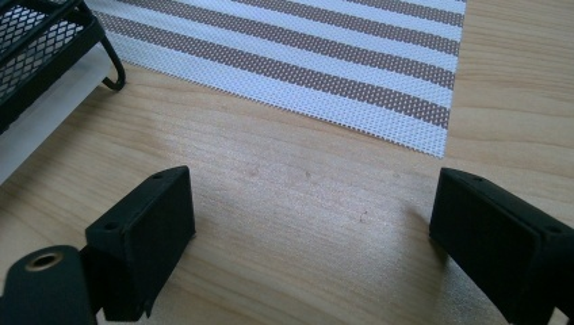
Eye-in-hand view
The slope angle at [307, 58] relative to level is 0 deg.
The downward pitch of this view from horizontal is 61 deg.
